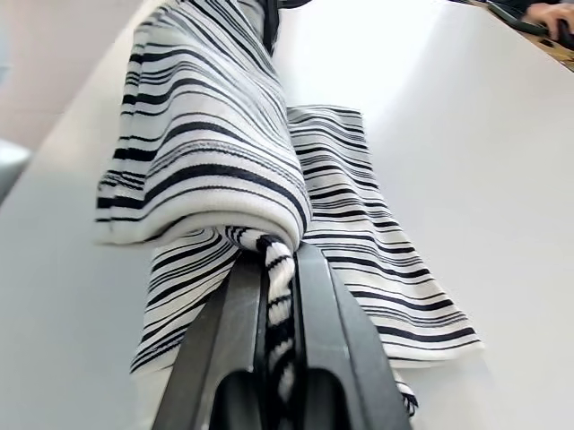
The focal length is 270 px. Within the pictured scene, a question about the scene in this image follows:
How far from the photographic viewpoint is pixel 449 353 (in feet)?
0.423

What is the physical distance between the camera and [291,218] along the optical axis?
7.8 centimetres

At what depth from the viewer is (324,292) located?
6.4cm

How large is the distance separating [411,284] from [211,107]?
0.403ft

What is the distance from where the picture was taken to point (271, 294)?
6.5 centimetres

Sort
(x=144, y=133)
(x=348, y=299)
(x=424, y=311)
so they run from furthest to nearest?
(x=424, y=311), (x=144, y=133), (x=348, y=299)

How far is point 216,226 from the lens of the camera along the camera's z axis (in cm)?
7.2

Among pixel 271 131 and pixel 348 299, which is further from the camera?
pixel 271 131

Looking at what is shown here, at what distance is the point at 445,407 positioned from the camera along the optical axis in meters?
0.122

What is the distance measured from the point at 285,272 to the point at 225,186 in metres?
0.027

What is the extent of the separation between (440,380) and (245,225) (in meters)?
0.121

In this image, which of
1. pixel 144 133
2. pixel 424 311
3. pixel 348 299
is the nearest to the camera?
pixel 348 299

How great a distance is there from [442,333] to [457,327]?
0.011 metres

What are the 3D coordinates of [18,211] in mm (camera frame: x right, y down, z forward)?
(-166, -12, 168)

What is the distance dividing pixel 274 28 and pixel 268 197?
14.0 cm

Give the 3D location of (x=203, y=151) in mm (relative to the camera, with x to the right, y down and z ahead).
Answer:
(-22, -21, 72)

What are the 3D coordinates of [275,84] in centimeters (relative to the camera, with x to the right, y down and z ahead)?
(-0.4, -7.1, 13.2)

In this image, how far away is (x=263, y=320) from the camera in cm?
6.0

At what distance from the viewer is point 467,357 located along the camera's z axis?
13.2cm

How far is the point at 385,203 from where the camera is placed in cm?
17.9

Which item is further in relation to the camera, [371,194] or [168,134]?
[371,194]

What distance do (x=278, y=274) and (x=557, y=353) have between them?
0.173 meters

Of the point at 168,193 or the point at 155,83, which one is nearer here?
the point at 168,193
